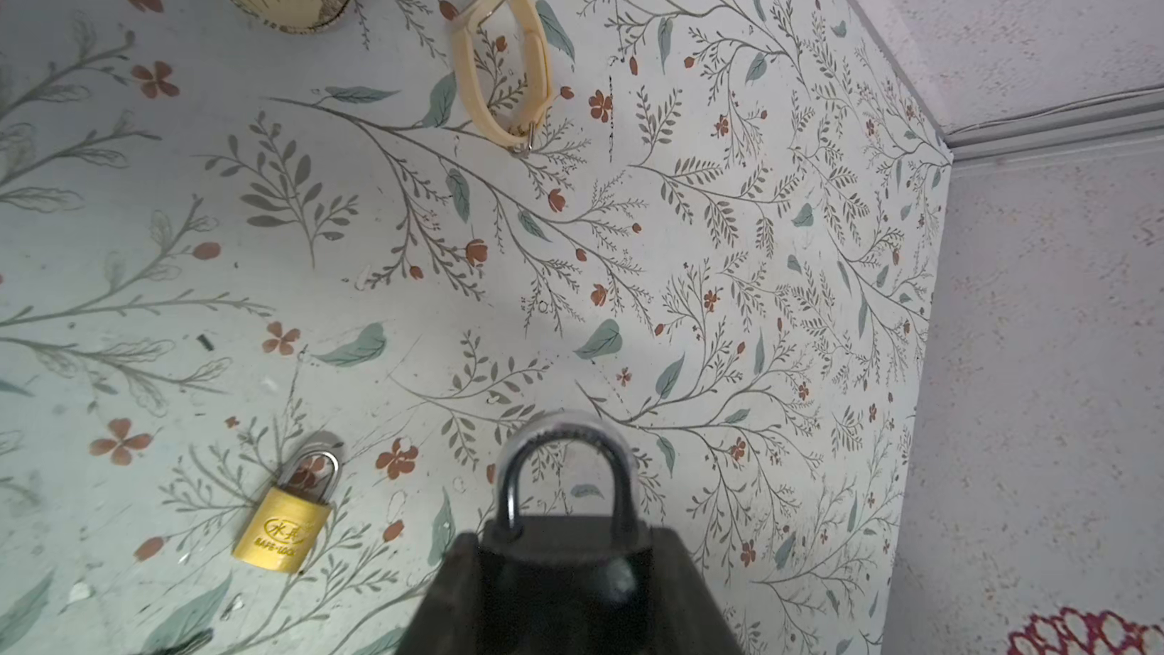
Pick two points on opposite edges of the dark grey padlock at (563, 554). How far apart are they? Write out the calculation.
True span ≈ 3.1 cm
Edge pixels: (479, 554), (650, 554)
Span in the image = 650 - 479 = 171 px
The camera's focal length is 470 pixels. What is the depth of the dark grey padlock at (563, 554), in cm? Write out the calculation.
Distance = focal length × true span / span in the image = 470 × 3.1 / 171 = 8.5 cm
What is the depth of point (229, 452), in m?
0.177
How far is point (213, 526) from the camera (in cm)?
17.5
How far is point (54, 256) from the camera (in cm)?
15.1
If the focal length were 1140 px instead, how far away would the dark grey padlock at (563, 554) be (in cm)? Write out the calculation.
Distance = focal length × true span / span in the image = 1140 × 3.1 / 171 = 20.7 cm
